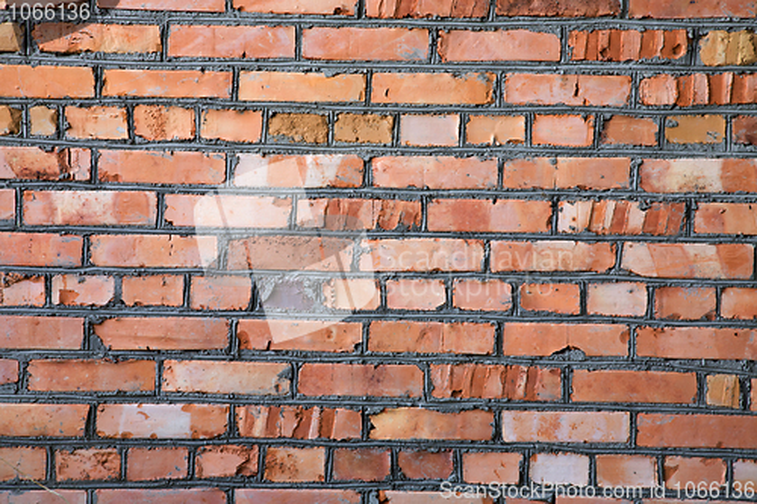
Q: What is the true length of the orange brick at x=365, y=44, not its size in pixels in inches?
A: 9.3
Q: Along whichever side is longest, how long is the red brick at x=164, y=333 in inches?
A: 10.1
